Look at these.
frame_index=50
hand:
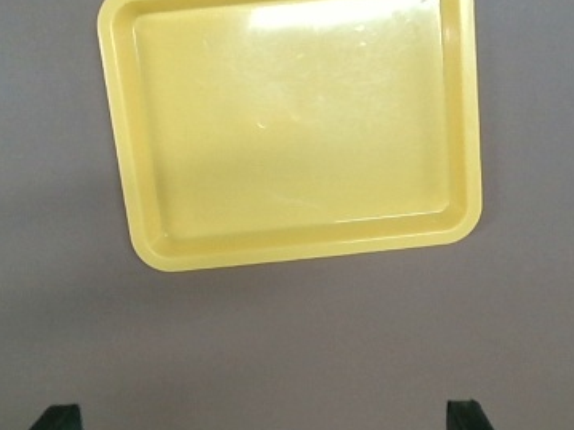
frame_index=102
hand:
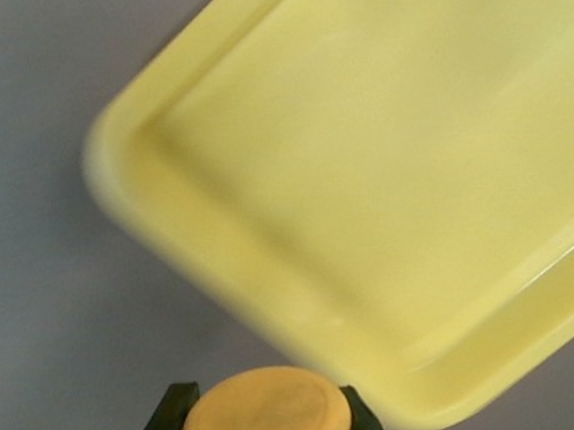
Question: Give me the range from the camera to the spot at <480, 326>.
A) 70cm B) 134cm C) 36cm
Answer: C

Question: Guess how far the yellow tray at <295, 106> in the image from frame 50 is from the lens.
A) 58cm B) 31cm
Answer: A

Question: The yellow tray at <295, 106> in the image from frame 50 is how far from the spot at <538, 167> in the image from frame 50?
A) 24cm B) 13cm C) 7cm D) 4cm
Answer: A

